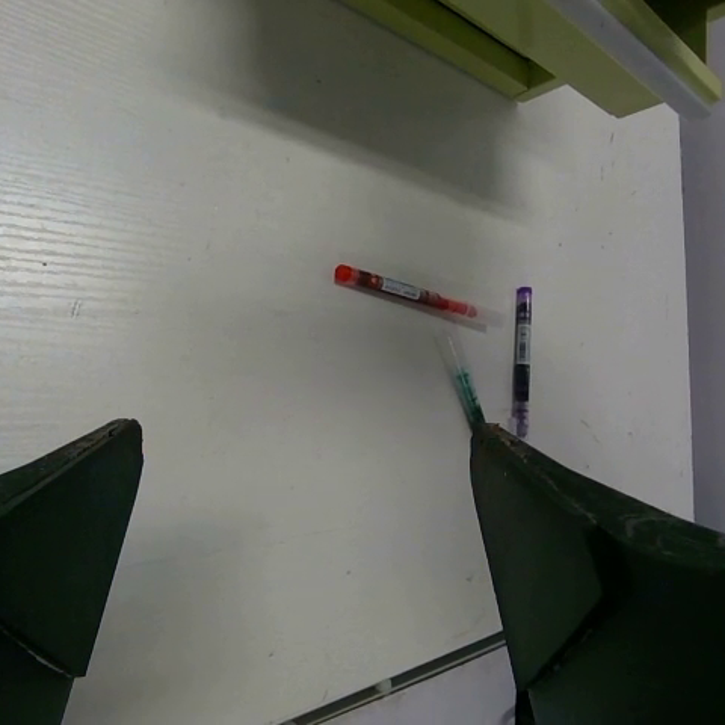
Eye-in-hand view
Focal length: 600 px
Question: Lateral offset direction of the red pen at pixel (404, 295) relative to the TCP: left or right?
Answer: Right

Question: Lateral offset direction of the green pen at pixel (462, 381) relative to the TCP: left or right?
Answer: Right

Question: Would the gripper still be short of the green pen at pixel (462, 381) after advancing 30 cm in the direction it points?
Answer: Nope

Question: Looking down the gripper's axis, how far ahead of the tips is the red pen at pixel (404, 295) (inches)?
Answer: Approx. 7.0 in

